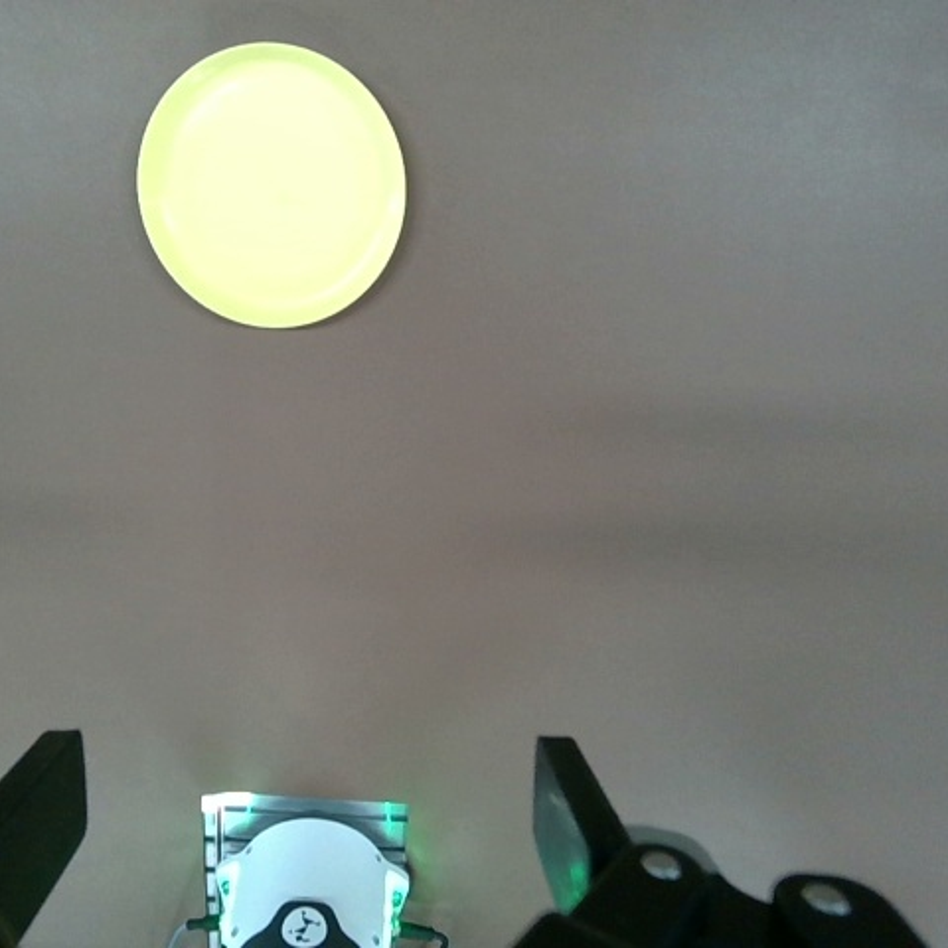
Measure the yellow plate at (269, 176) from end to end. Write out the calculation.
Actual span ≈ 18.7 cm
Edge pixels: (270, 44), (270, 326)
Apparent span = 326 − 44 = 282 px
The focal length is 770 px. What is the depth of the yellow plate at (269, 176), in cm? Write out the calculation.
Depth = focal length × actual span / apparent span = 770 × 18.7 / 282 = 51.1 cm
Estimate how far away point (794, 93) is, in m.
0.515
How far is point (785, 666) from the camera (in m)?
0.659
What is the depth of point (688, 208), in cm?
54.0
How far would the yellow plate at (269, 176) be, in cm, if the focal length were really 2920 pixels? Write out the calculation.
Depth = focal length × actual span / apparent span = 2920 × 18.7 / 282 = 193.6 cm
